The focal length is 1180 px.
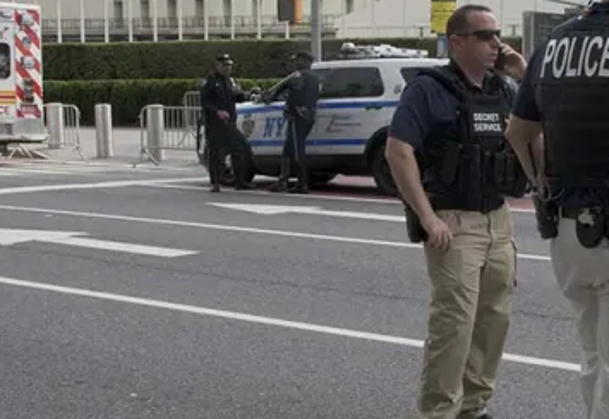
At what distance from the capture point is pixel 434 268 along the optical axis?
4525mm

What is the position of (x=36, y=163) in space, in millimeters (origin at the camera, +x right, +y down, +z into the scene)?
(-4677, -817, 21448)

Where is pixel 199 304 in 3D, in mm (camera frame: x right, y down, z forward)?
(-670, 614, 7839)

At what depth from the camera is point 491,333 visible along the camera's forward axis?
15.4 ft

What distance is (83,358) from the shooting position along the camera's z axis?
6465 mm

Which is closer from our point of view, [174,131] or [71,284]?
[71,284]

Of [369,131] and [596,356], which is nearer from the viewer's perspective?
[596,356]

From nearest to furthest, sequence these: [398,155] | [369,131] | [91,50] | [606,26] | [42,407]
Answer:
[606,26]
[398,155]
[42,407]
[369,131]
[91,50]

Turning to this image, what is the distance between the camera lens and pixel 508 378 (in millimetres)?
5755

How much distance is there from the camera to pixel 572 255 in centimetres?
362

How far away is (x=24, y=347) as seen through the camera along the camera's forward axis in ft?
22.1

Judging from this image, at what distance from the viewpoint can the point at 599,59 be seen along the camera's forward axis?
136 inches

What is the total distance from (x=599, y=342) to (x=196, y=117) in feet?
62.1

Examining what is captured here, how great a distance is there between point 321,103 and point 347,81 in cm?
46

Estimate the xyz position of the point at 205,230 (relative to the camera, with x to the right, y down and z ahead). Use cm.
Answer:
(-95, 20, 1158)

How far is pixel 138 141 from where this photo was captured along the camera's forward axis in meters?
26.7

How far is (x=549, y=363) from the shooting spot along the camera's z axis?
6038mm

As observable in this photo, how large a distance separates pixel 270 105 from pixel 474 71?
11.5 metres

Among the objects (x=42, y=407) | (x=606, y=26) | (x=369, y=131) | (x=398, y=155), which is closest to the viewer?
(x=606, y=26)

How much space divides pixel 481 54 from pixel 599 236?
4.27 feet

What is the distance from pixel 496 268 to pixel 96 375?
7.81 feet

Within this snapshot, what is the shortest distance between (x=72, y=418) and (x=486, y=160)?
2181mm

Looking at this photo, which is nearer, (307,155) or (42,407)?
(42,407)
